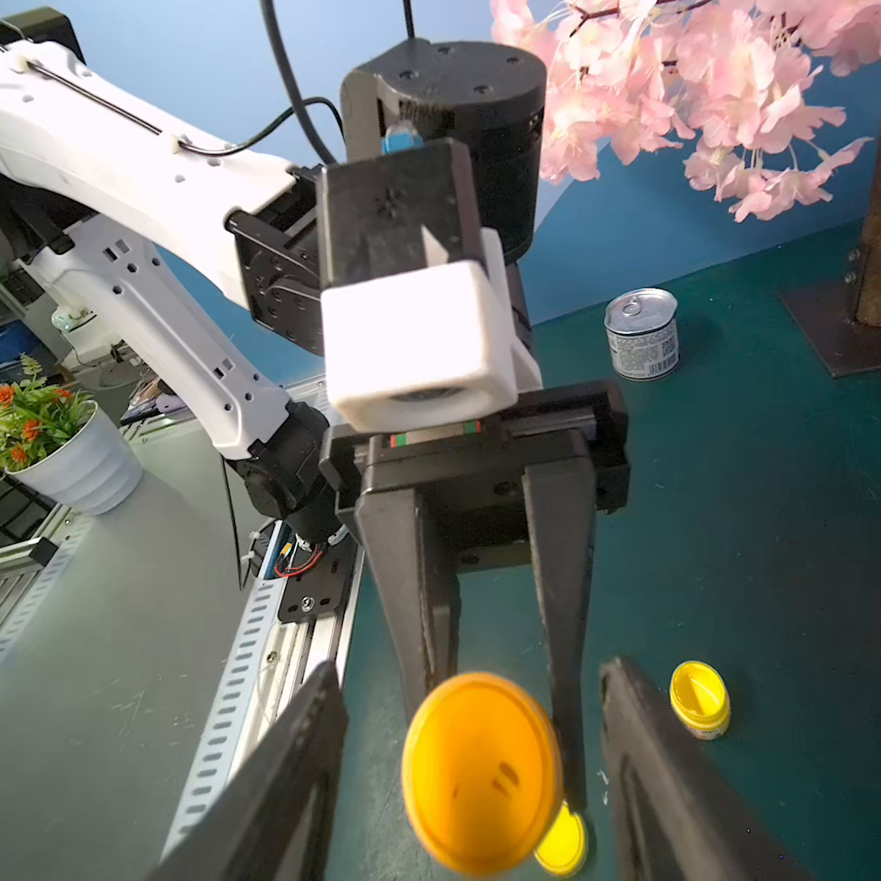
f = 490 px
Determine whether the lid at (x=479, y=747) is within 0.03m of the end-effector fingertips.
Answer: Yes.
